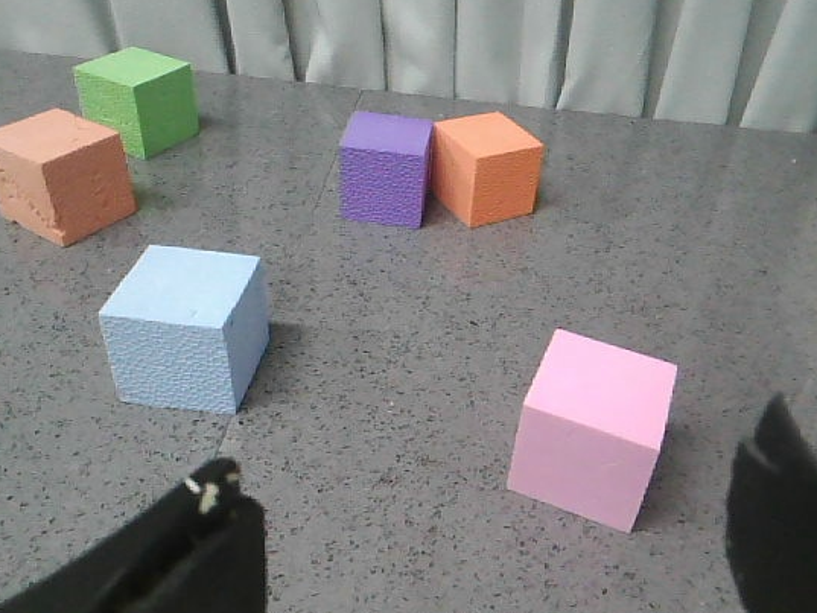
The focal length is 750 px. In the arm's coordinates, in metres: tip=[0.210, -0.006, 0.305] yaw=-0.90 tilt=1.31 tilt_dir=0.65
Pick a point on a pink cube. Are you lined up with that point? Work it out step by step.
Pink cube: pixel (595, 406)
Going straight down, the gripper lands: below the image
Offset right in the image ≈ 0.059 m
Offset up in the image ≈ 0.169 m
Image right, in the arm's axes = (cos(yaw), sin(yaw)) = (cos(-0.90), sin(-0.90)) = (0.622, -0.783)
Image up, in the arm's axes = (-sin(yaw), cos(yaw)) = (0.783, 0.622)
Move = offset right × image right + offset up × image up = 0.059 × (0.622, -0.783) + 0.169 × (0.783, 0.622) = (0.169, 0.059) m
Target = tip + move = (0.210, -0.006) + (0.169, 0.059) = (0.379, 0.053) m
Length of the move = √(0.169² + 0.059²) = 0.179 m
Lined up (within 0.02 m)? 0.179 ≥ 0.02, so no
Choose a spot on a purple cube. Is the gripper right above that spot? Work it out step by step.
Purple cube: pixel (385, 148)
Going straight down, the gripper lands: below the image
Offset right in the image ≈ -0.057 m
Offset up in the image ≈ 0.409 m
Image right, in the arm's axes = (cos(yaw), sin(yaw)) = (cos(-0.90), sin(-0.90)) = (0.622, -0.783)
Image up, in the arm's axes = (-sin(yaw), cos(yaw)) = (0.783, 0.622)
Move = offset right × image right + offset up × image up = -0.057 × (0.622, -0.783) + 0.409 × (0.783, 0.622) = (0.285, 0.299) m
Target = tip + move = (0.210, -0.006) + (0.285, 0.299) = (0.495, 0.293) m
Length of the move = √(0.285² + 0.299²) = 0.413 m
Lined up (within 0.02 m)? 0.413 ≥ 0.02, so no
